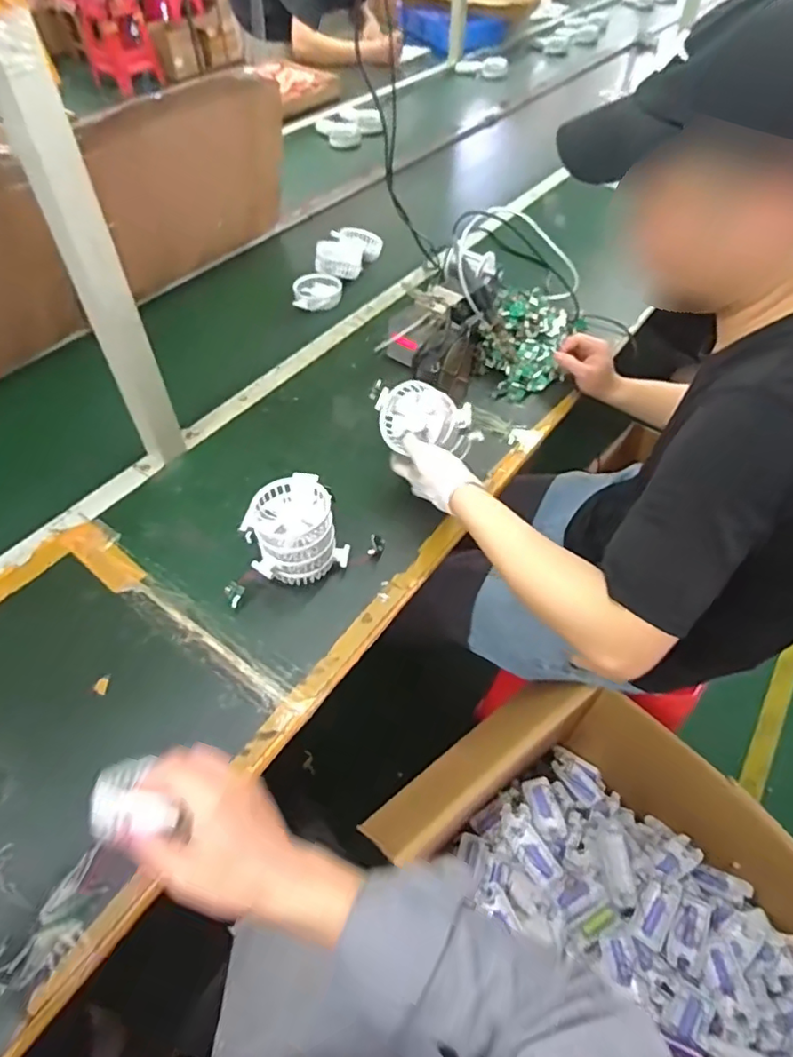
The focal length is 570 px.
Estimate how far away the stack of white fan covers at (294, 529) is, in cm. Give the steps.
Endpoints: (274, 480), (312, 583)
Physical span ≈ 13.2 cm
Span in pixels = √((312 - 274)² + (583 - 480)²) = 110 px
Depth = focal length × physical span / span in pixels = 570 × 13.2 / 110 = 68.4 cm
